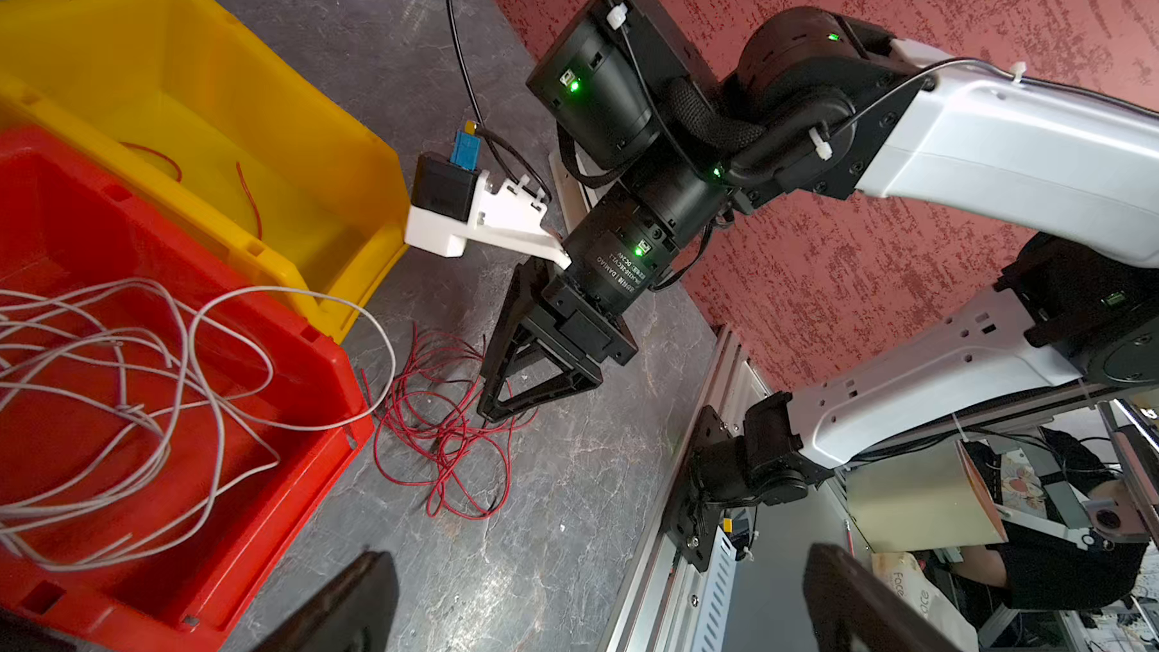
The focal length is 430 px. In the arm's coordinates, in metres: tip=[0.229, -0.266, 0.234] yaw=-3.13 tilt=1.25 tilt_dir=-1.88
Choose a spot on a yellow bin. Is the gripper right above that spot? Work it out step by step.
Yellow bin: pixel (120, 55)
Spot straight below the gripper: (306, 631)
Offset right in the picture: about -0.191 m
Offset up in the picture: about 0.233 m
Picture right, in the arm's axes = (cos(yaw), sin(yaw)) = (cos(-3.13), sin(-3.13)) = (-1.000, -0.012)
Picture up, in the arm's axes = (-sin(yaw), cos(yaw)) = (0.012, -1.000)
Move = offset right * picture right + offset up * picture up = -0.191 * (-1.000, -0.012) + 0.233 * (0.012, -1.000) = (0.194, -0.231) m
Goal = tip + move = (0.229, -0.266) + (0.194, -0.231) = (0.423, -0.497) m
Length of the move = sqrt(0.194^2 + (-0.231)^2) = 0.302 m
Lined up (within 0.02 m)? 0.302 >= 0.02, so no
